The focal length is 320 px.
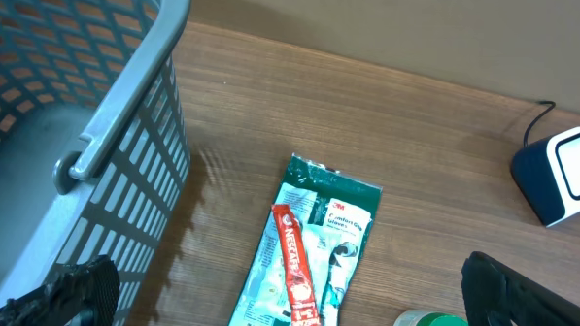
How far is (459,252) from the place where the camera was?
1.422 feet

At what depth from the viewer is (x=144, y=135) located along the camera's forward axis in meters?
0.25

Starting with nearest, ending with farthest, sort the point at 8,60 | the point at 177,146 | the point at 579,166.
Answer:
the point at 177,146 < the point at 8,60 < the point at 579,166

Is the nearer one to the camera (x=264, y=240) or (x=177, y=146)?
(x=177, y=146)

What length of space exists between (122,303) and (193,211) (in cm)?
35.2

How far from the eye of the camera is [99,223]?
0.21 m

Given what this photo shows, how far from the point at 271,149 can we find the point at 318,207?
0.11 meters

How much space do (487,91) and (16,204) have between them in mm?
732

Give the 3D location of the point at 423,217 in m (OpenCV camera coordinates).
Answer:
(0.192, 0.079, 0.449)

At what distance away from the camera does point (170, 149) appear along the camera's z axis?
0.31 meters

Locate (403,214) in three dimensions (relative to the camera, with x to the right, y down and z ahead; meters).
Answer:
(0.163, 0.074, 0.448)

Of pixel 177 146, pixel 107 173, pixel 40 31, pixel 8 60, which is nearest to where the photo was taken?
pixel 107 173

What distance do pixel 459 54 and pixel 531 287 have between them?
1.697 ft

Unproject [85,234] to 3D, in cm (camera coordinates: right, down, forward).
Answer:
(-12.5, 4.4, 19.6)

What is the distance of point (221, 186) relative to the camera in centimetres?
44.2

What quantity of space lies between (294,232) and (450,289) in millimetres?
230

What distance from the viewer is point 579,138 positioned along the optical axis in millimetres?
417

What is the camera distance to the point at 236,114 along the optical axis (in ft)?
1.60

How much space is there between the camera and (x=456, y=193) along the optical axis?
0.47 meters

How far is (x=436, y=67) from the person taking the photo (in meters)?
0.53

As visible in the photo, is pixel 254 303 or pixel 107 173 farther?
pixel 254 303

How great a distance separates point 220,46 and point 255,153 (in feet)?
0.69

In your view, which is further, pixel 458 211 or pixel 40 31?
pixel 458 211
